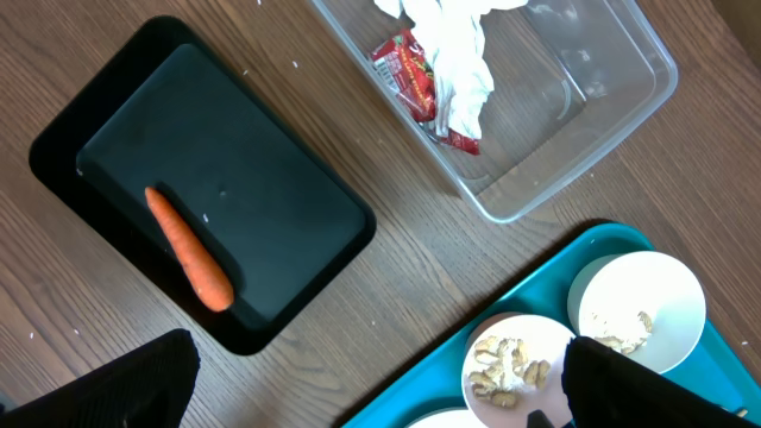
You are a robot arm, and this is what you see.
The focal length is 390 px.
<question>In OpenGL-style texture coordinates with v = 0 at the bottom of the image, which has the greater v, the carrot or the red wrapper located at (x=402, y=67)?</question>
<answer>the red wrapper</answer>
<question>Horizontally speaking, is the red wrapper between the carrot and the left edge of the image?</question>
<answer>no</answer>
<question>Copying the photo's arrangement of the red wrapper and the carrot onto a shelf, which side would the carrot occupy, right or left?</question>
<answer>left</answer>
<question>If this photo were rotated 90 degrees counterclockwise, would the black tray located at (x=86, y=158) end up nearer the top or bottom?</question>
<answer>bottom</answer>
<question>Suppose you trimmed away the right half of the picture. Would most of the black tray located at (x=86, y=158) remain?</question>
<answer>yes</answer>
